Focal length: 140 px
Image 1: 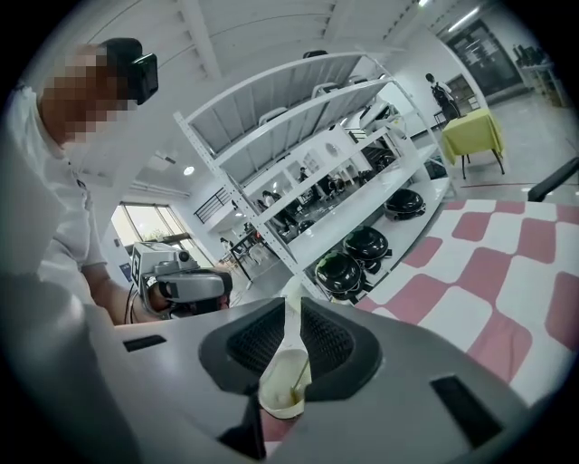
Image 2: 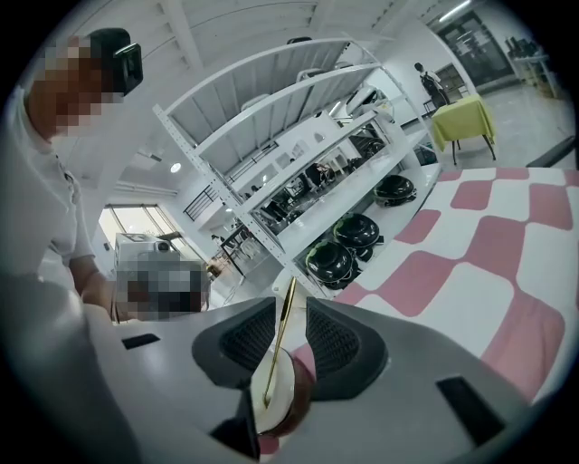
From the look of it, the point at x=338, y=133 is 73.1 cm from the camera.
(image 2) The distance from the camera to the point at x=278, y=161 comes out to 659.8 cm.
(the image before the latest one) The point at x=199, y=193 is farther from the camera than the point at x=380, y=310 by 608.4 cm.
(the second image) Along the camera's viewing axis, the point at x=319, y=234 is 79.8 cm out.
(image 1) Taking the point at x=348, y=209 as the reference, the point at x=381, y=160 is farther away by 49.9 cm.
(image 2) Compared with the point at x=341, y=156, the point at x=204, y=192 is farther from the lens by 243.6 cm.
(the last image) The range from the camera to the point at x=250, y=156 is 118.7 cm.
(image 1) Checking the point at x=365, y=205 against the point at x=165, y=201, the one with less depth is the point at x=365, y=205.
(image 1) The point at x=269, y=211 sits 76.0 cm from the camera.
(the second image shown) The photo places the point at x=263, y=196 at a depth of 71.1 cm.
